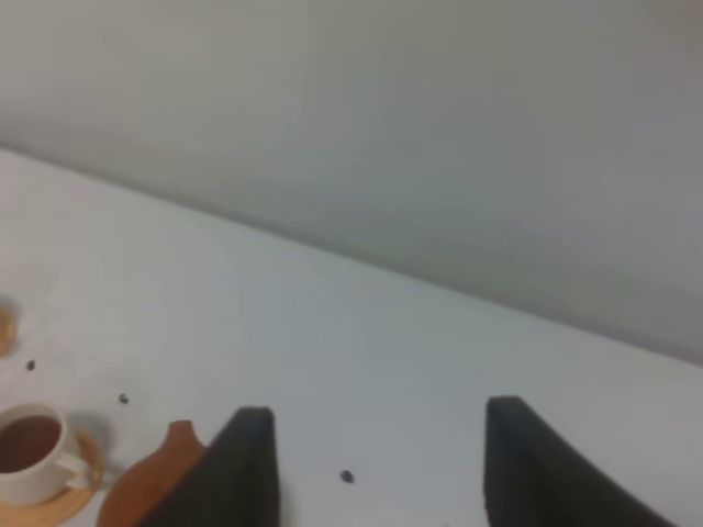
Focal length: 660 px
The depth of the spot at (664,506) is 44.2 centimetres.
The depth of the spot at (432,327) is 55.1 centimetres.
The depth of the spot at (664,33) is 41.8 centimetres.
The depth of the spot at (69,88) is 63.5 centimetres.
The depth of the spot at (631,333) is 58.0 centimetres.
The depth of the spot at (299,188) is 61.0 centimetres.
